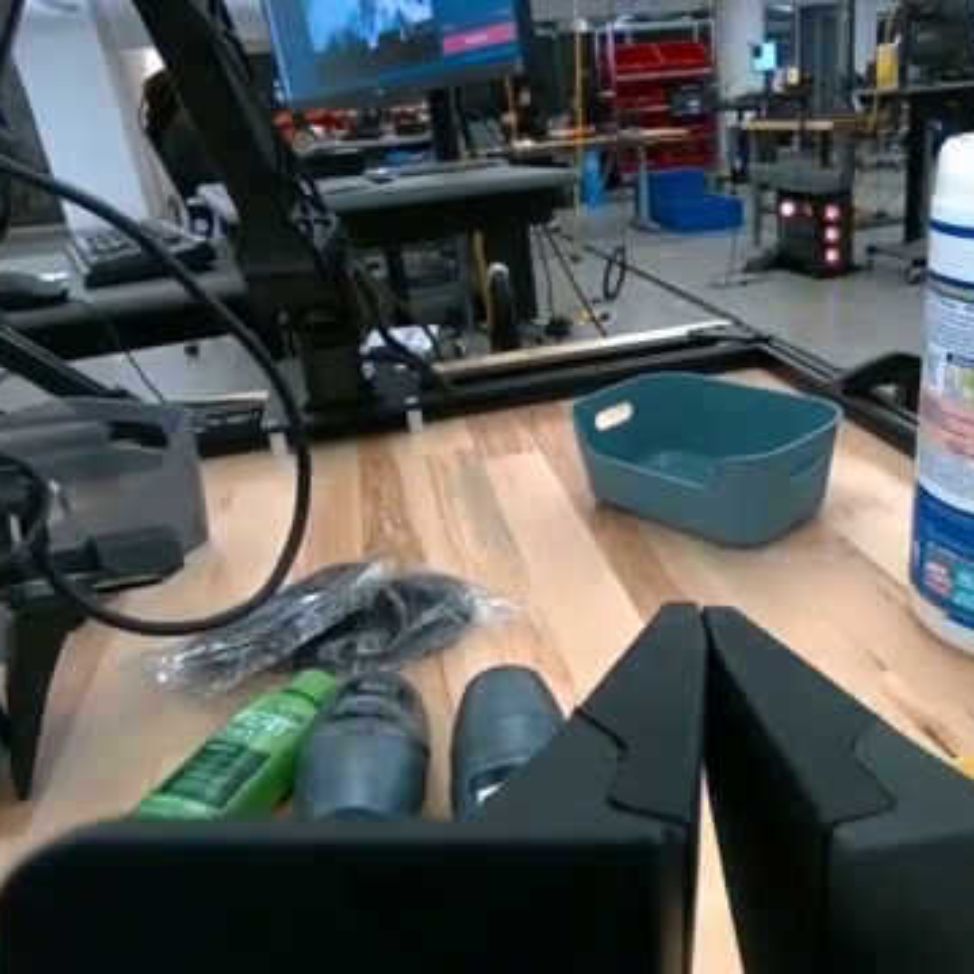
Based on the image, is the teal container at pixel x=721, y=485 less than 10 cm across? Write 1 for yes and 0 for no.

0

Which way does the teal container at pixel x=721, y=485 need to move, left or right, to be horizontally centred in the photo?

left

